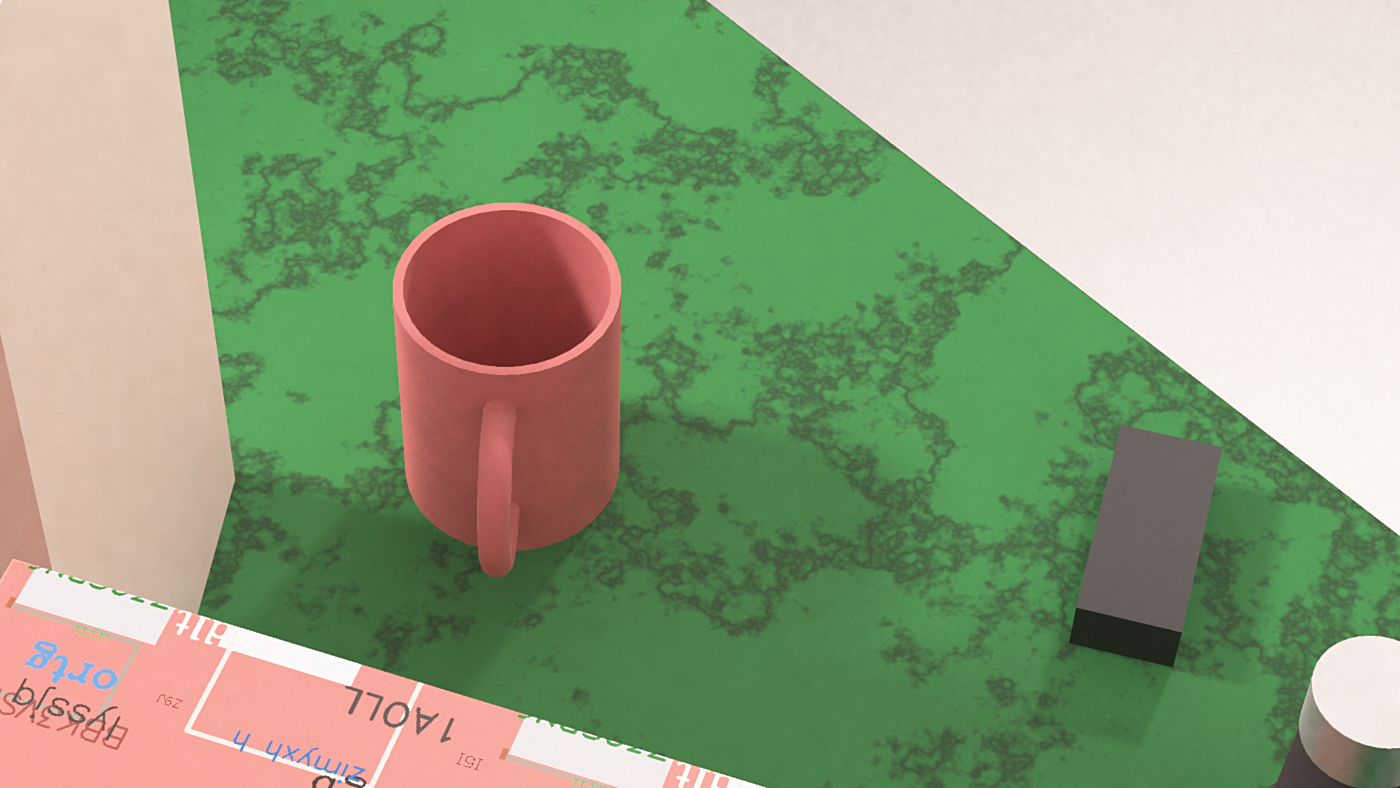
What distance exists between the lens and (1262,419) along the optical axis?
2.25 meters

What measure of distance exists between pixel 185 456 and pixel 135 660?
0.33m

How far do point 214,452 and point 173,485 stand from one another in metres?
0.05

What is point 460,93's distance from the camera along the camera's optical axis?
1148 mm

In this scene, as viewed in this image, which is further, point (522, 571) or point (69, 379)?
point (522, 571)

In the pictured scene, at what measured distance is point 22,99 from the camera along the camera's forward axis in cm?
74.3

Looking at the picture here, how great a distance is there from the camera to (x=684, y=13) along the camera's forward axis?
1177 millimetres

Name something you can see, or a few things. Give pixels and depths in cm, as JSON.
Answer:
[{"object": "block", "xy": [1146, 546], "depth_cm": 100.5}]

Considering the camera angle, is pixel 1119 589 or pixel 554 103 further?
pixel 554 103

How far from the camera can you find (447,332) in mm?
1028

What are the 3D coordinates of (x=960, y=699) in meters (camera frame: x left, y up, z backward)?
(-0.080, -0.094, -0.990)

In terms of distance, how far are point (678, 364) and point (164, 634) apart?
1.482 ft

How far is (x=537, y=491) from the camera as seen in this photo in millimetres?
1000

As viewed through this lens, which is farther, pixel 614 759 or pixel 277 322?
pixel 277 322

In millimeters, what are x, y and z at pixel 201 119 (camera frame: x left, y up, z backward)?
(176, 97, -1136)

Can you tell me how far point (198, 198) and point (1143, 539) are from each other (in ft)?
1.14

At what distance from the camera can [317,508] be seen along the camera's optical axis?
1.03 metres

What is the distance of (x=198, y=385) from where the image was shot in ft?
3.17
